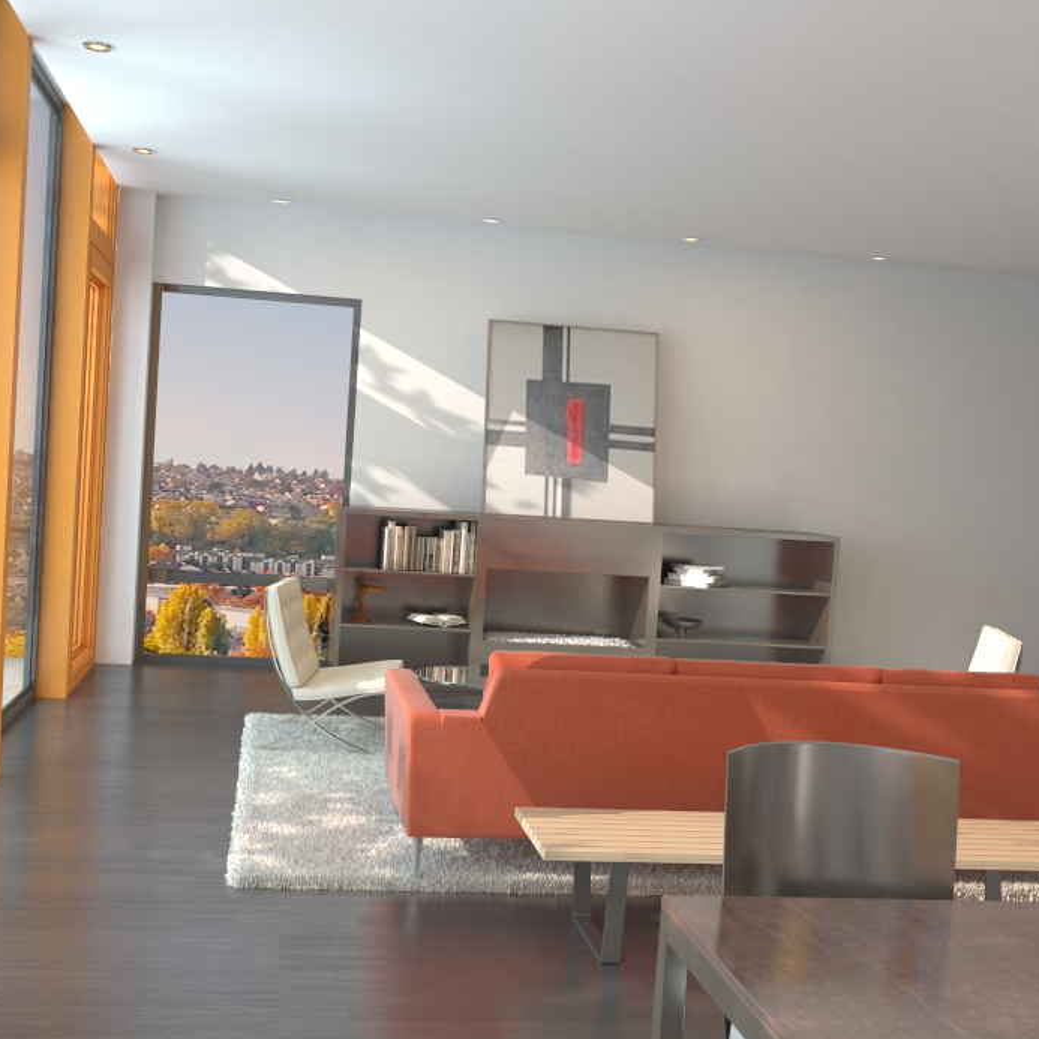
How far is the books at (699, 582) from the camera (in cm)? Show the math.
Edge pixels: (665, 581), (726, 582)
Real size ≈ 41.9 cm
Size in pixels = sqrt((726 - 665)^2 + (582 - 581)^2) = 61 px
Focal length ≈ 1330 px
Depth = focal length * real size / size in pixels = 1330 * 41.9 / 61 = 913.6 cm
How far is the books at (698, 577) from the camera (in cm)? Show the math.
Edge pixels: (667, 576), (725, 582)
Real size ≈ 39.8 cm
Size in pixels = sqrt((725 - 667)^2 + (582 - 576)^2) = 58 px
Depth = focal length * real size / size in pixels = 1330 * 39.8 / 58 = 912.7 cm
